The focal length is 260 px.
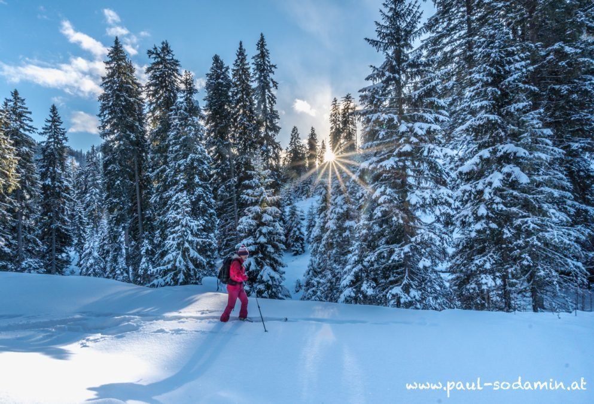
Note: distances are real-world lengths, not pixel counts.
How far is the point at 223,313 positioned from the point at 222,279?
0.91 meters

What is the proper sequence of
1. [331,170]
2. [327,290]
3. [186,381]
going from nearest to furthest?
[186,381] → [327,290] → [331,170]

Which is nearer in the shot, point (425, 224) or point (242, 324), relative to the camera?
point (242, 324)

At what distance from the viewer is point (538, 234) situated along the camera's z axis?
31.6ft

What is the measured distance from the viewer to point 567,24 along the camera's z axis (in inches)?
484

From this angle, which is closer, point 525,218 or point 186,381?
point 186,381

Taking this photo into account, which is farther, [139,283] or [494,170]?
[139,283]

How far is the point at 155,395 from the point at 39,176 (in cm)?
2971

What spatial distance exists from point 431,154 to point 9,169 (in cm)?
2349

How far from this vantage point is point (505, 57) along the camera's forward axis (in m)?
10.8

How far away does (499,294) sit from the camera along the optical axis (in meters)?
10.5

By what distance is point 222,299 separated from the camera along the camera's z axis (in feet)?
29.2

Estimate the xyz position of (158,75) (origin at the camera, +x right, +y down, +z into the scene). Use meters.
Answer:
(-10.61, -9.69, 19.94)

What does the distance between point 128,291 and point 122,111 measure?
1543 cm

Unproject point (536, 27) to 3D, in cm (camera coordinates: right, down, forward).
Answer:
(1193, -871, 1295)

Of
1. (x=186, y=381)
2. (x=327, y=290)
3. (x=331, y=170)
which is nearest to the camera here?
(x=186, y=381)

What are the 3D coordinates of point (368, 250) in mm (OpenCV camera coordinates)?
(3132, 2132, 11422)

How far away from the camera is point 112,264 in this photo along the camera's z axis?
27.1 meters

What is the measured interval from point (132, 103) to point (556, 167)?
26.0 metres

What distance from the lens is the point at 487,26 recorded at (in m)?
12.2

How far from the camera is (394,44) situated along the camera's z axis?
434 inches

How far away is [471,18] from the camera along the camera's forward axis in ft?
46.5

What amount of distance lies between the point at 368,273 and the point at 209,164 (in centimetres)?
1373
